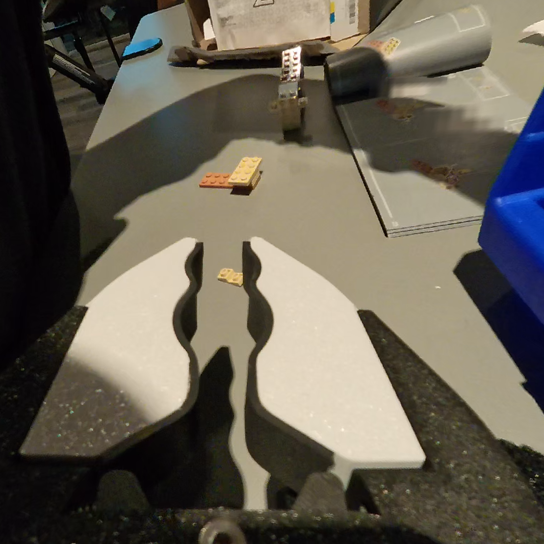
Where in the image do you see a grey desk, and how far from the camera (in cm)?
[336,208], 27.0 cm

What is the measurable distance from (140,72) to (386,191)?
45.4cm

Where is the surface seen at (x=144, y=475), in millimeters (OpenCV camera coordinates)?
(-23, 37, 68)

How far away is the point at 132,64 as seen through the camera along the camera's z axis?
0.588m

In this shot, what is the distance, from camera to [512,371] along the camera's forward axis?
179 mm

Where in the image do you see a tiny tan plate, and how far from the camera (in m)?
(231,276), 0.238 m

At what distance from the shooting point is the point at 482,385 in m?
0.177

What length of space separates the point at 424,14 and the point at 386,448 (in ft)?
1.803

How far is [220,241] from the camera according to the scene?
0.266 meters

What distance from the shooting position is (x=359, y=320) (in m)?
0.095

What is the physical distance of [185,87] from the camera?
476mm

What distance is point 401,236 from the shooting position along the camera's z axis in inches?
9.57

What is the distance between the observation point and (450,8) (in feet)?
1.579

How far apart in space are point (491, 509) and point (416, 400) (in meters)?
0.020

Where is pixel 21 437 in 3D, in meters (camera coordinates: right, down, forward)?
(-0.042, 0.028, 0.061)
